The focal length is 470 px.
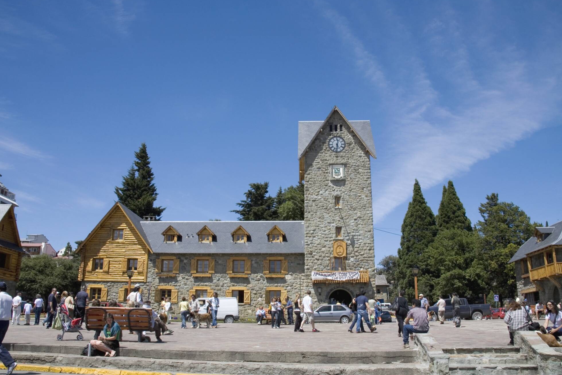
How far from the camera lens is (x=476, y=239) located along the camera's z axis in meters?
52.2

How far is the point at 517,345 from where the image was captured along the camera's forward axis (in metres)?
11.6

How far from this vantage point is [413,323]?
43.2ft

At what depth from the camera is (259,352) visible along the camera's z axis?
10730mm

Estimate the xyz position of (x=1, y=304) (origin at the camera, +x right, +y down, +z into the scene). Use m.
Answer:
(-5.71, 2.39, 9.65)

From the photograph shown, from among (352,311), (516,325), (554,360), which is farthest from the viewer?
(352,311)

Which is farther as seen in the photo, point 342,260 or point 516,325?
point 342,260

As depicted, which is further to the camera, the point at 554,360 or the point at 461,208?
the point at 461,208

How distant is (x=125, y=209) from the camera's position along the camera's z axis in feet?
138

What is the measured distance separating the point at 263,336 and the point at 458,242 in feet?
132

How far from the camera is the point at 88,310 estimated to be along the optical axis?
1332 cm

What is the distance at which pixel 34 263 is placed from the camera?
196 ft

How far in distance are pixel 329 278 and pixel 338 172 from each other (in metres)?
9.48

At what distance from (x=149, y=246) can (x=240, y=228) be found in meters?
8.04

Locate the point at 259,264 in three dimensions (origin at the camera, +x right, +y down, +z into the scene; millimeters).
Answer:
(-1826, 6529, 40328)

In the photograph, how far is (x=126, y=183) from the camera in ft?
216

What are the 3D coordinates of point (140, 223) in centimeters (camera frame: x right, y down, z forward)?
(-1315, 334, 4430)

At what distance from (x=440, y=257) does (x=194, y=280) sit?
2719 cm

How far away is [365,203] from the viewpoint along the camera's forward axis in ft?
135

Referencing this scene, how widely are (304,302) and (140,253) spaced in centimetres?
2319

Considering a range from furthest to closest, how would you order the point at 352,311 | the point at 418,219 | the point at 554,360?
1. the point at 418,219
2. the point at 352,311
3. the point at 554,360

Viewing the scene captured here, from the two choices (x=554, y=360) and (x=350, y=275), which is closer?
(x=554, y=360)

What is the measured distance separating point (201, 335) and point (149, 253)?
25074 millimetres
